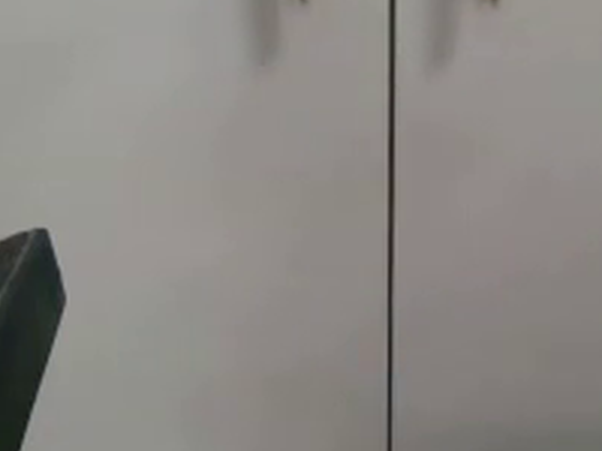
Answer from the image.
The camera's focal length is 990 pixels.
> Tell me the distance from the viewpoint to the point at column 167, row 317.
61.5 centimeters
> Can you tell how much farther the camera is from the point at column 498, row 371 than from the point at column 594, row 136?
12.7 centimeters
> depth of the point at column 483, row 208
54.4 centimeters
> Between the point at column 477, row 335 and the point at column 594, row 136, how far is it?
16.2 centimeters
> Distance from the point at column 483, row 208 to the point at column 422, row 79?
9.1 centimeters
